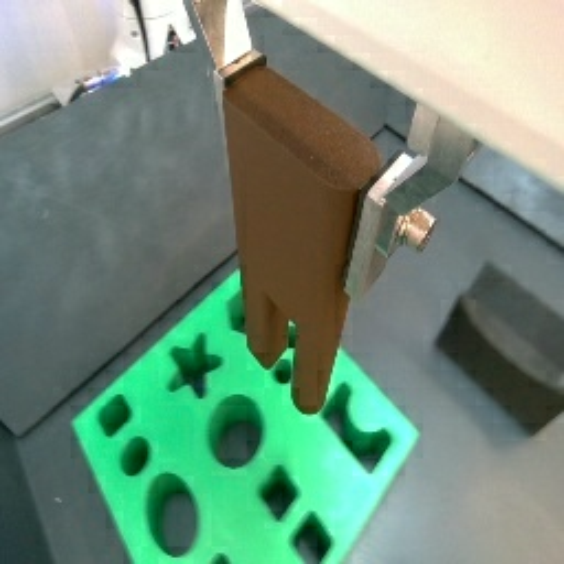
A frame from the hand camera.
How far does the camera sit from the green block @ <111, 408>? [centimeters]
33.8 centimeters

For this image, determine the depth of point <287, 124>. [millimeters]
126 millimeters

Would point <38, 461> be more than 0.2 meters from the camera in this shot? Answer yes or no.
Yes

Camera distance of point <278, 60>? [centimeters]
51.6 centimeters

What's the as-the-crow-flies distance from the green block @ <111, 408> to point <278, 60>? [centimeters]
42.2 centimeters

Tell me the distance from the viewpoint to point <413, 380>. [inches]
15.4 inches

